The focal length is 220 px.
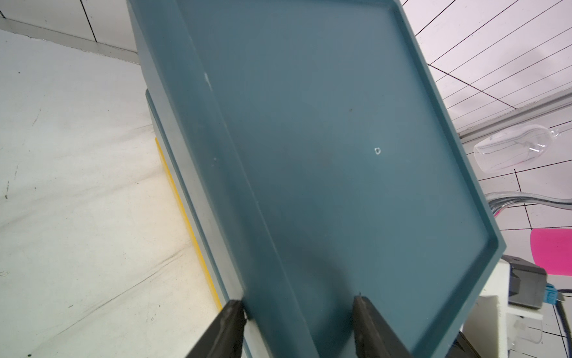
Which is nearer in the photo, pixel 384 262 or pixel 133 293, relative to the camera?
pixel 384 262

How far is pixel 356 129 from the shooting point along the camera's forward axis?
0.118 m

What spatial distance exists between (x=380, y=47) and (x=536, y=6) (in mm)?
344

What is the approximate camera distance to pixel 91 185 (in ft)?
0.775

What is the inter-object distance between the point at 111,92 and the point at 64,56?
0.183 feet

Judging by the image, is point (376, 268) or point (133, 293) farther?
point (133, 293)

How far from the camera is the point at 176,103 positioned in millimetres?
78

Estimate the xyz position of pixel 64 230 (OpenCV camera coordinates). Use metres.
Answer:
(-0.220, 0.047, 0.218)

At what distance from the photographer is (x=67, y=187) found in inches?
8.94

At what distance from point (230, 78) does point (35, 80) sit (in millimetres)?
290

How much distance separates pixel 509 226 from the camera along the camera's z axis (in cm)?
53.7

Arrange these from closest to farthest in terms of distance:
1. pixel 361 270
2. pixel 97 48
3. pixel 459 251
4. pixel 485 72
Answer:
pixel 361 270
pixel 459 251
pixel 97 48
pixel 485 72

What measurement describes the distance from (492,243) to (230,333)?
186 mm

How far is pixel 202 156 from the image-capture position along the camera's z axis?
7.6 cm

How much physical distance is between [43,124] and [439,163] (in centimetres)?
36.9

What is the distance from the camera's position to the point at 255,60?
0.320 feet

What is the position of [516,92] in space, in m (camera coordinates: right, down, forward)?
(0.495, -0.175, 0.462)

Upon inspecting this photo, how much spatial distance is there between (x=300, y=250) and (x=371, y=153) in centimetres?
6.6

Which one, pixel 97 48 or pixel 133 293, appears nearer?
pixel 133 293

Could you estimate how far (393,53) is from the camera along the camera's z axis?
150mm

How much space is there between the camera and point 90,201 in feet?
0.764

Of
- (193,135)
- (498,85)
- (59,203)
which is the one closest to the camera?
(193,135)

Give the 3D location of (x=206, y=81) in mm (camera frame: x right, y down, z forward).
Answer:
(-29, -33, 80)
